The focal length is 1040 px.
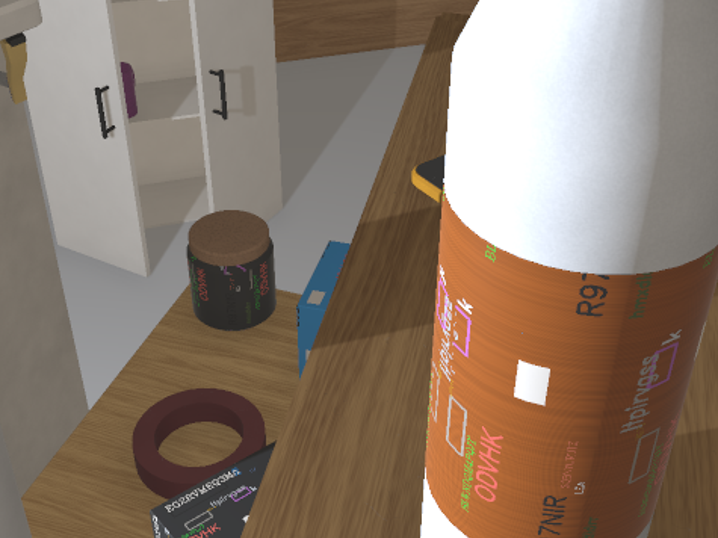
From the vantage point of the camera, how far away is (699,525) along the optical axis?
0.374 meters

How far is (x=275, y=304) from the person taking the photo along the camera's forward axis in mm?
1061

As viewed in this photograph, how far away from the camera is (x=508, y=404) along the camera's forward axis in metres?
0.279

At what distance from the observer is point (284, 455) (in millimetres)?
401

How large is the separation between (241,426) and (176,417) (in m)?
0.059

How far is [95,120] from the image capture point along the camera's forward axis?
7.254 feet

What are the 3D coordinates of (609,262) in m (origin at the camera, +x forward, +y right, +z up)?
(0.244, 0.059, 0.002)

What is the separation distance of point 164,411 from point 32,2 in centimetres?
35.7

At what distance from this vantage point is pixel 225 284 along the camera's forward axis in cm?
99.7

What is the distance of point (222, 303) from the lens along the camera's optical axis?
101.1 centimetres

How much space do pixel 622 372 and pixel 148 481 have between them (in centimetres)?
66.7

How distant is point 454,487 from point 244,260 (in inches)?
27.24

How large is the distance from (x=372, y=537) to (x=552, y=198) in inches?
6.99

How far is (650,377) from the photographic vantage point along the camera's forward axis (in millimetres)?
270

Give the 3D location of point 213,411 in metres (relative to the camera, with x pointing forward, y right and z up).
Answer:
(0.931, -0.129, -0.127)

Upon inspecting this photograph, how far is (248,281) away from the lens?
3.285 ft

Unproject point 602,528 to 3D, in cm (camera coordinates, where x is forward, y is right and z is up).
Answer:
(30.4, 7.2, -7.6)
